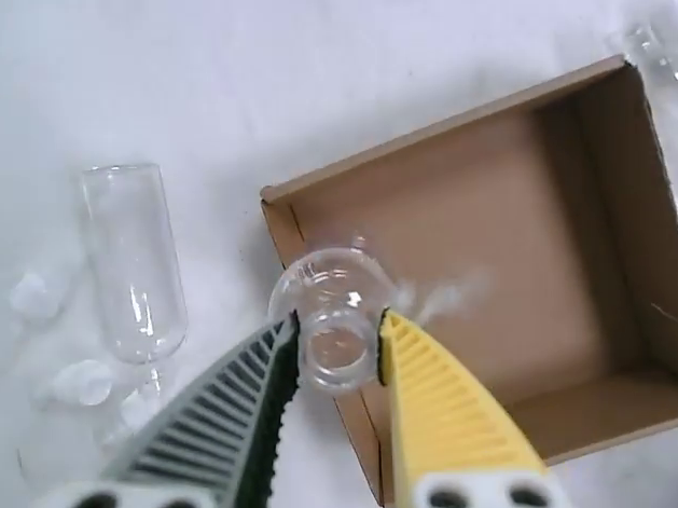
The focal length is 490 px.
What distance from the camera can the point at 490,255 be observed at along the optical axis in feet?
0.776

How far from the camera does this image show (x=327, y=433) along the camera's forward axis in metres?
0.267

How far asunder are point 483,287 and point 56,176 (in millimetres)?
217

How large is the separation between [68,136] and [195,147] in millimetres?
62

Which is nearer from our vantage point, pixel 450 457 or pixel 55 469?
pixel 450 457

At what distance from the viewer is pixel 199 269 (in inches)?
9.78

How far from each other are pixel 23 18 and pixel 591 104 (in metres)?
0.258

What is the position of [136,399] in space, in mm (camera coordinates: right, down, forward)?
(-108, 78, 262)

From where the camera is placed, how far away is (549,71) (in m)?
0.224

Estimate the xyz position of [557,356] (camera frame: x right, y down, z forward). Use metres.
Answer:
(0.110, 0.051, 0.249)

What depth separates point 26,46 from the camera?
22.4 cm

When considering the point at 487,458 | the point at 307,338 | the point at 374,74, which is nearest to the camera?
the point at 487,458

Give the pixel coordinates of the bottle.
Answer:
(324, 283)

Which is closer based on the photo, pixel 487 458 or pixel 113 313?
pixel 487 458

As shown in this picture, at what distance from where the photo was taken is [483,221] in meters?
0.231

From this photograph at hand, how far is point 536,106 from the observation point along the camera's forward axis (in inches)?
8.45

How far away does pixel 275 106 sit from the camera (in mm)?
227

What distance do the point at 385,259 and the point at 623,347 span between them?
127 mm
